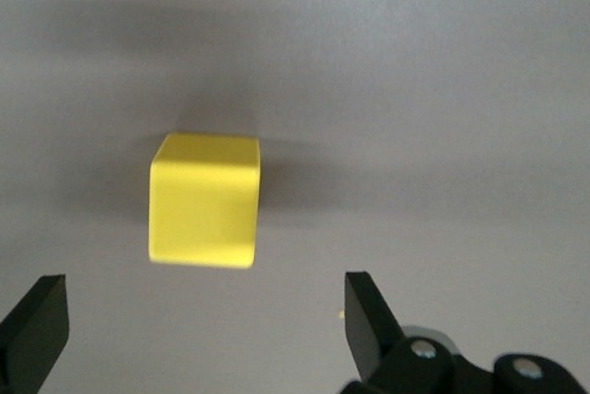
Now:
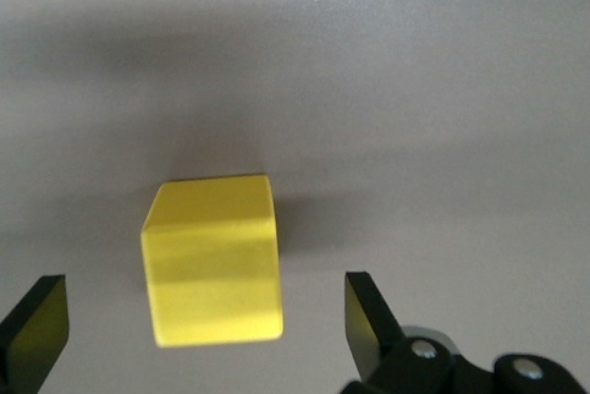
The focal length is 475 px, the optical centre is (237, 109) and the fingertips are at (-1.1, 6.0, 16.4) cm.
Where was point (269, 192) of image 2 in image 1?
[259, 150]
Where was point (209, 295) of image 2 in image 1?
[198, 224]
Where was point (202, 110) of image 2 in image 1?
[210, 77]
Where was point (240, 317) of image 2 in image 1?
[220, 245]
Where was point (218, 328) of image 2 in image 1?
[201, 252]
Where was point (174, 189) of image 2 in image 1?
[178, 138]
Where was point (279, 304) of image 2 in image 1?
[253, 239]
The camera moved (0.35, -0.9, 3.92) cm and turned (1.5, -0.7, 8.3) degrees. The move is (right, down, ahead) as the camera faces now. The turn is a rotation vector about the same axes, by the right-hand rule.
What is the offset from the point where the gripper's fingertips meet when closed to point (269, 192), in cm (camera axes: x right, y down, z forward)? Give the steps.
In image 1: (259, 150)
Lens distortion: small
With the camera's turn undone = (259, 150) rotated by (-1.5, 0.7, -8.3) degrees = (271, 159)
Shift in y = 159 - 192 = -33 px
Pixels from centre = 159 - 109 = 50 px
Depth = (focal length * move down - pixels from centre * move ahead) / shift = (475 * (-0.9) - 50 * 3.92) / (-33) = (-427.5 - 196) / (-33) = -623.5 / (-33) = 18.9 cm
Right of the camera = (x - centre x) * depth / focal length = (269 - 237) * 18.9 / 475 = 1.3 cm
Down from the camera = (y - centre y) * depth / focal length = (192 - 109) * 18.9 / 475 = 3.3 cm
Offset = (right, down, depth) - fingertips = (1.3, 3.3, 18.9) - (-1.1, 6.0, 16.4) = (2.4, -2.7, 2.5) cm
Is that point where the fingertips would close? no
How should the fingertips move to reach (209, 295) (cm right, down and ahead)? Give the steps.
In image 1: (198, 224)
Lens distortion: small
With the camera's turn undone = (198, 224) rotated by (-1.5, 0.7, -8.3) degrees = (222, 241)
Shift in y = 241 - 295 = -54 px
Pixels from centre = 241 - 109 = 132 px
Depth = (focal length * move down - pixels from centre * move ahead) / shift = (475 * (-0.9) - 132 * 3.92) / (-54) = (-427.5 - 517.44) / (-54) = -944.94 / (-54) = 17.5 cm
Right of the camera = (x - centre x) * depth / focal length = (209 - 237) * 17.5 / 475 = -1.0 cm
Down from the camera = (y - centre y) * depth / focal length = (295 - 109) * 17.5 / 475 = 6.9 cm
Offset = (right, down, depth) - fingertips = (-1.0, 6.9, 17.5) - (-1.1, 6.0, 16.4) = (0.1, 0.9, 1.1) cm
Is that point where the fingertips would close? maybe
